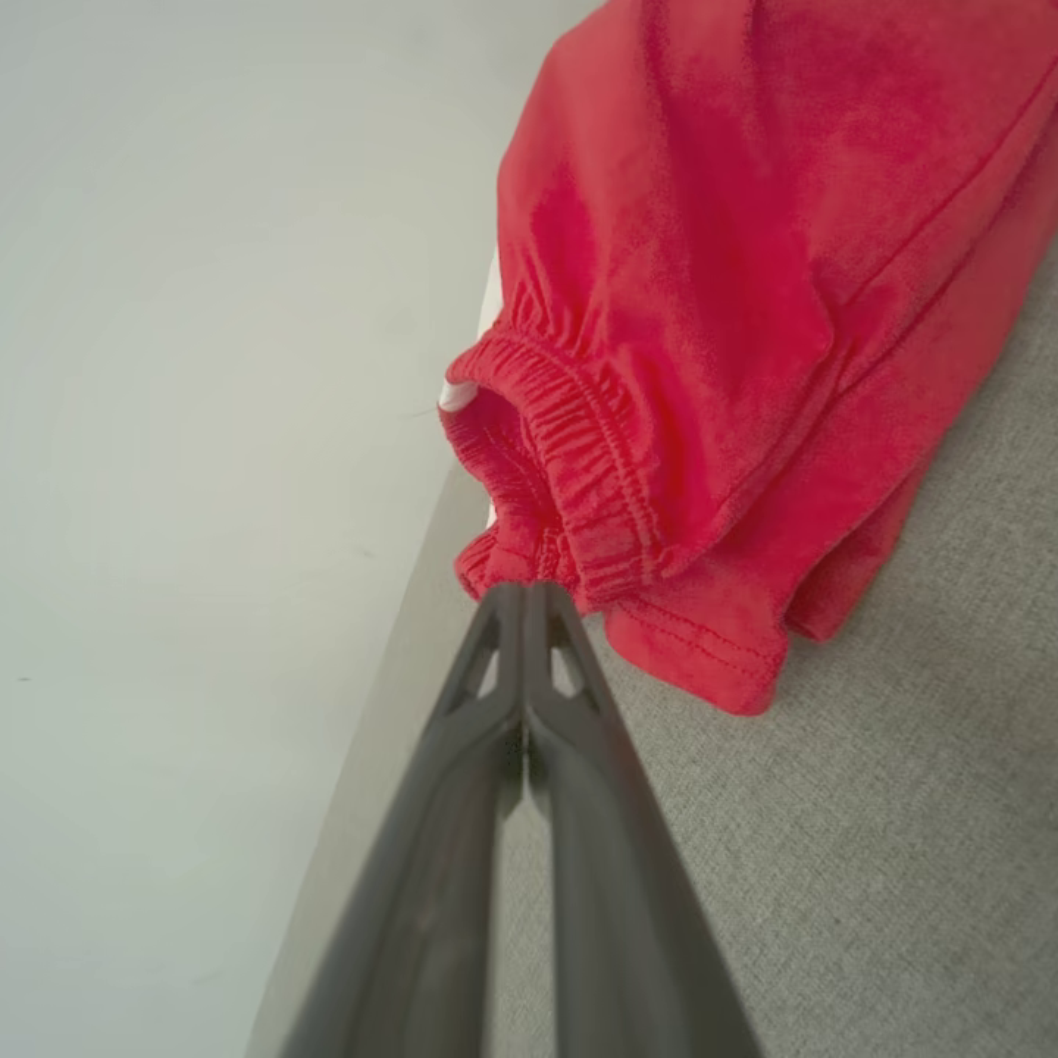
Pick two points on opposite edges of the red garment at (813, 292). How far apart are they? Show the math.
Physical span ≈ 14.2 cm
Edge pixels: (513, 139), (981, 377)
Span in pixels = √((981 − 513)² + (377 − 139)²) = 525 px
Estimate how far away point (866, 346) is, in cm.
17.3
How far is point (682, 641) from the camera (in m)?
0.232
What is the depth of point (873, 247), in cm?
16.7
